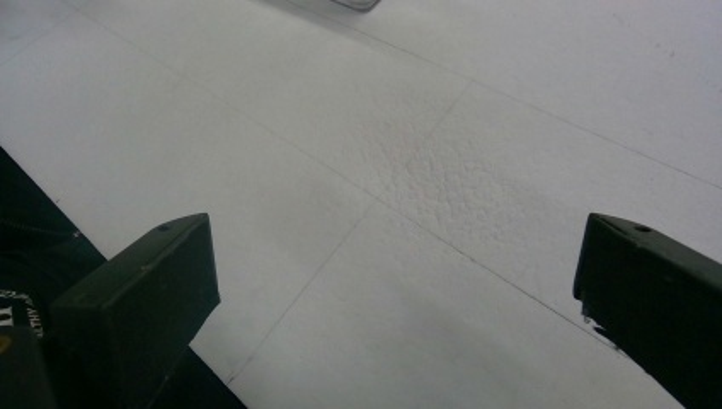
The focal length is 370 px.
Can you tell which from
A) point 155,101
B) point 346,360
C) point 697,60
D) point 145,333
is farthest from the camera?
point 155,101

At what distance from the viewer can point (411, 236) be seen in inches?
7.03

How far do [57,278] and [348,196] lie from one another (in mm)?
206

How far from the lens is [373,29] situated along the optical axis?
0.242m

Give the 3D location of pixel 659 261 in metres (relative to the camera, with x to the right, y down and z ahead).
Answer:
(0.049, 0.009, 0.060)

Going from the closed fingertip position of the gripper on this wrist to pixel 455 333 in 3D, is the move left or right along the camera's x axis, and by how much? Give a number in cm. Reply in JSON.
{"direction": "right", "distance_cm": 3.2}

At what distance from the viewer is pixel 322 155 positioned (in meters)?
0.205

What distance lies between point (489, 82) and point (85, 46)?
290 mm

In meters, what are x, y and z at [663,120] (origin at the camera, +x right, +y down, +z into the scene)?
(0.155, -0.043, 0.188)

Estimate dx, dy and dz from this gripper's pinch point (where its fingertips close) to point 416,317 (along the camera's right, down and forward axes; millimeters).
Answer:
(16, 43, 50)

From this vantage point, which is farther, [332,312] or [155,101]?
[155,101]

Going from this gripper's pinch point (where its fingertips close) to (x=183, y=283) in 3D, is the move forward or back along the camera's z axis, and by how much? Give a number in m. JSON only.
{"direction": "back", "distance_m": 0.033}

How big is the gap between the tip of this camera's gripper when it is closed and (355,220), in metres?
0.075

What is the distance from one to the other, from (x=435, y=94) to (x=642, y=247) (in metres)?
0.166

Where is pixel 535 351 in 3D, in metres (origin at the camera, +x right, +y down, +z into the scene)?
(0.072, 0.061, 0.151)

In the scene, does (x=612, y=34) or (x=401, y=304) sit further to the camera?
(x=612, y=34)

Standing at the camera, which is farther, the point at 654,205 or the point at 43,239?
the point at 43,239

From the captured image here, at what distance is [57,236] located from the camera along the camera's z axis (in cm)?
25.8

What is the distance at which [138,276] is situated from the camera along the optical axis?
0.216 ft

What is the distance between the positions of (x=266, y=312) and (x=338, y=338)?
1.42 inches

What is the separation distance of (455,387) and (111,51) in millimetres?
311

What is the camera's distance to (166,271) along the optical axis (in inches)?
2.89

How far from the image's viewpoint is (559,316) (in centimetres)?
15.5

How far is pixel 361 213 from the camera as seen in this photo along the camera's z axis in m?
0.187

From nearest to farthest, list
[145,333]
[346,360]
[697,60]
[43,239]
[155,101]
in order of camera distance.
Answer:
[145,333] → [346,360] → [697,60] → [155,101] → [43,239]

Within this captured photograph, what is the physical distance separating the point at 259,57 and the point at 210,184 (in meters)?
0.096

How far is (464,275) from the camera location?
0.167 m
